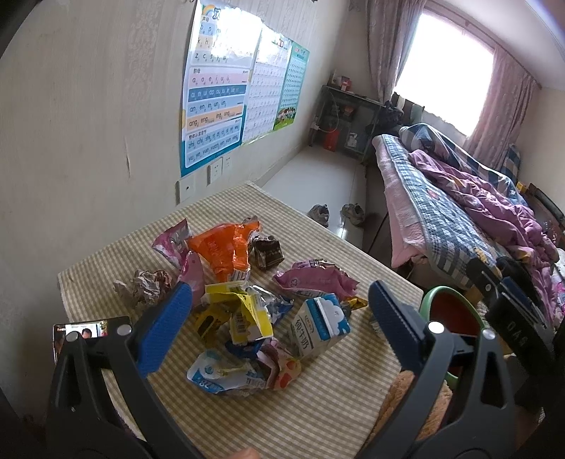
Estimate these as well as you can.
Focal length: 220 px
Say which is nearer to the lens: the spot at (x=320, y=378) or the spot at (x=332, y=334). Answer: spot at (x=332, y=334)
How far does the tabletop near (x=318, y=406) sit from the wrappers near (x=226, y=254)? Answer in millimetres. Roughly is fine. Answer: 260
Estimate the distance from the camera to the spot at (x=101, y=274). Answer in millimetres. Roughly is fine. Answer: 278
Estimate the distance from the camera to the wrappers near (x=226, y=254). Answer in millimetres. Roughly is fine. Answer: 313
depth from camera for the tabletop near (x=318, y=406)
Answer in millimetres. Roughly is fine. Answer: 210
Let me know the depth of the spot at (x=232, y=177). Answer in millimetres. Roughly is fine. Answer: 1025
Between the spot at (x=354, y=293) and the spot at (x=439, y=242), which is at greater depth? Answer: spot at (x=439, y=242)
